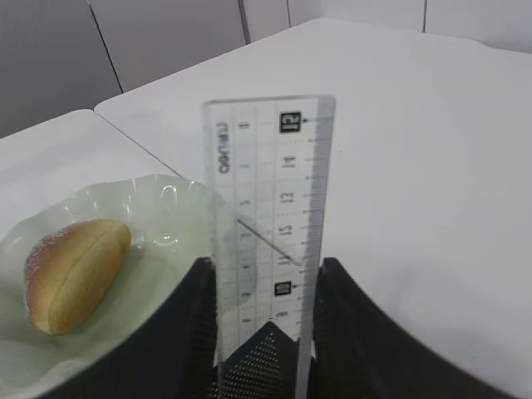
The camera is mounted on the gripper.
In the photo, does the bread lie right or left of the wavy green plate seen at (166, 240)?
left
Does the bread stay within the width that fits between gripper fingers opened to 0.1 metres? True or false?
true
